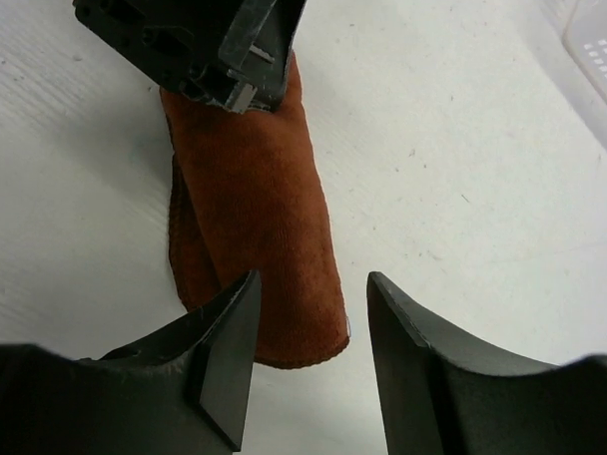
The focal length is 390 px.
depth of the nubby rust-brown towel seen at x=257, y=203
(Unit: inches) 7.1 inches
How far off is the spot at pixel x=588, y=34 from the spot at pixel x=216, y=94, in inches? 15.8 inches
Please give distance of the nubby rust-brown towel seen at x=257, y=203 from the spot at pixel x=137, y=363. (Unit: inches) 4.8 inches
